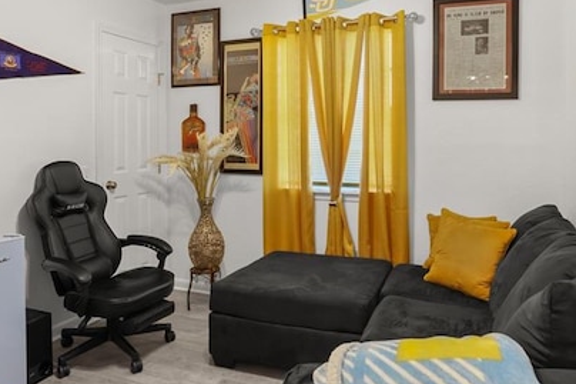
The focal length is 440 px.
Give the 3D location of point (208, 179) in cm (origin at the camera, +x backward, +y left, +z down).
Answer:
(-383, 67, -12)

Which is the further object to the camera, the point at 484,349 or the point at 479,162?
the point at 479,162

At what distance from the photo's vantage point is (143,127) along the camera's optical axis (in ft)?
12.9

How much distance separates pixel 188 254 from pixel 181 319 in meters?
0.61

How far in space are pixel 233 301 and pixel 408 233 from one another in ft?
4.59

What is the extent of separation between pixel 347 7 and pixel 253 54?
0.89 meters

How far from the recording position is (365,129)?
331 centimetres

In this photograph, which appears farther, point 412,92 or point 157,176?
point 157,176

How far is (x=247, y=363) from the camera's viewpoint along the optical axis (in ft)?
9.22

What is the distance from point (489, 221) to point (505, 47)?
124 cm

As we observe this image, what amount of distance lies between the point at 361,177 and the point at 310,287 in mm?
1063

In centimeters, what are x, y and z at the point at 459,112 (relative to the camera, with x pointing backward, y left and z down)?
(-317, -126, -59)

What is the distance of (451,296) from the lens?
8.33ft

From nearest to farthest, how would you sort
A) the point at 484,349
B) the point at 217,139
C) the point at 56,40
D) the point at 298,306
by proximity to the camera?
the point at 484,349 < the point at 298,306 < the point at 56,40 < the point at 217,139

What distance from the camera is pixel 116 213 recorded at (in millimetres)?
3735

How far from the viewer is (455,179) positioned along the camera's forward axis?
322 cm

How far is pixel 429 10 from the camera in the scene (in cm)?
316

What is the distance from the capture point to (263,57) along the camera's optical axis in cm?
361

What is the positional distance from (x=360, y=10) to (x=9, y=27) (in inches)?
95.5

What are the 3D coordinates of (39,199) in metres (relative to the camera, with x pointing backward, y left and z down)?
(-2.84, 1.55, 0.04)

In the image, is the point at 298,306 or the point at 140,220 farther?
the point at 140,220

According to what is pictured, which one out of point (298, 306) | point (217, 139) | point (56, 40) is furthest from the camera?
point (217, 139)

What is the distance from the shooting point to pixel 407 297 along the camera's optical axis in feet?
8.37
